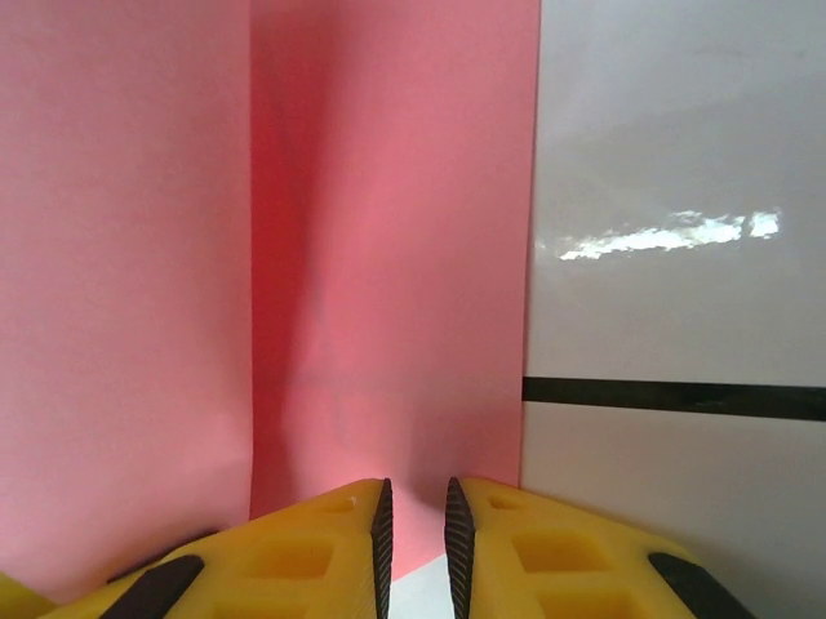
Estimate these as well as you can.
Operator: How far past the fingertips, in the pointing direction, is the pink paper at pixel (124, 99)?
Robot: 0.008 meters.
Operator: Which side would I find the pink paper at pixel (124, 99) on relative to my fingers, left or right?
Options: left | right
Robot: left
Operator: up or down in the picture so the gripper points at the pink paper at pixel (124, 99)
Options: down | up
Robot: up
